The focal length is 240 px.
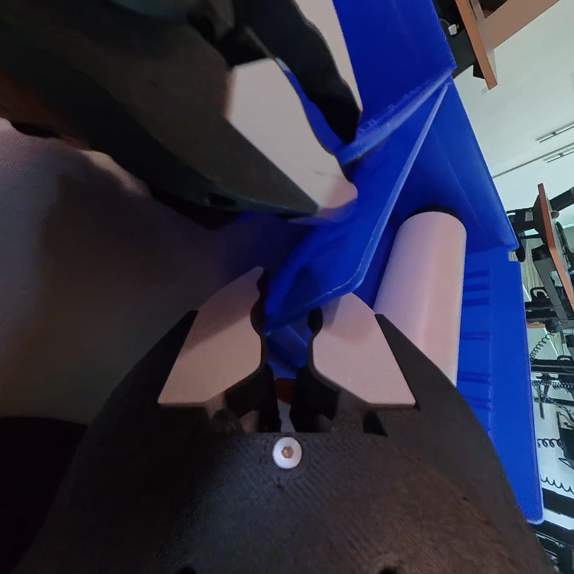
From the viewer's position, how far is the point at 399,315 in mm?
204

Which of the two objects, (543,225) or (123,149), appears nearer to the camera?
(123,149)

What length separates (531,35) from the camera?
109.43 inches

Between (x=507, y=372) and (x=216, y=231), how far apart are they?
274 mm

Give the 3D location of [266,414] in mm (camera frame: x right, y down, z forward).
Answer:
(-13, 83, 157)

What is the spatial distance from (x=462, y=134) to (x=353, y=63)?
12.6 cm

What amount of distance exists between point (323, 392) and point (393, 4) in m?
0.291

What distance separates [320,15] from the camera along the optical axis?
80 mm

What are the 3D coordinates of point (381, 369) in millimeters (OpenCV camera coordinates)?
(29, 25, 73)

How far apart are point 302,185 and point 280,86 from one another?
2.4 centimetres

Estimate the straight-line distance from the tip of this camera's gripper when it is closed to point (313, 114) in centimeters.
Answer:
21.0

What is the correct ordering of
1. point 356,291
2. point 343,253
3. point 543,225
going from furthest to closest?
1. point 543,225
2. point 356,291
3. point 343,253

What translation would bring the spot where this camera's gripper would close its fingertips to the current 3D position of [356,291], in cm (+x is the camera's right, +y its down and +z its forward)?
(7.0, 1.3, 9.2)

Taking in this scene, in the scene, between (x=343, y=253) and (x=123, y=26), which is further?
(x=343, y=253)

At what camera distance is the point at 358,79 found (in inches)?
9.47

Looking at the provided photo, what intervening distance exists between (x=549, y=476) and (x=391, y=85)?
3.789m

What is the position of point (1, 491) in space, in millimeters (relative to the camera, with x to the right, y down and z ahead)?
(-91, 65, 77)

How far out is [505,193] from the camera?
159.82 inches

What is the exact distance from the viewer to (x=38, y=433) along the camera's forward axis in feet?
0.289

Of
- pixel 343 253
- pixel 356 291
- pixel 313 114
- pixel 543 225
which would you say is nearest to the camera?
pixel 343 253

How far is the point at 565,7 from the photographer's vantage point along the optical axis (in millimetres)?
2561

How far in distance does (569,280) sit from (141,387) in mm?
2659

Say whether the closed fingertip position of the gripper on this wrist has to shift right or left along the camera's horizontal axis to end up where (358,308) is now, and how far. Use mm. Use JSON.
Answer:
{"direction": "right", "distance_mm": 31}

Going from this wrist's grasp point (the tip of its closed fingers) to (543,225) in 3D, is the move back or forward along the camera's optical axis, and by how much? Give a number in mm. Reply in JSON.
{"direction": "forward", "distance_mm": 1588}

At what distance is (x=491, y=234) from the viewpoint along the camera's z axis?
0.294 metres

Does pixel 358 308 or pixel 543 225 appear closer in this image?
pixel 358 308

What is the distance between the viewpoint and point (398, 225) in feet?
1.050
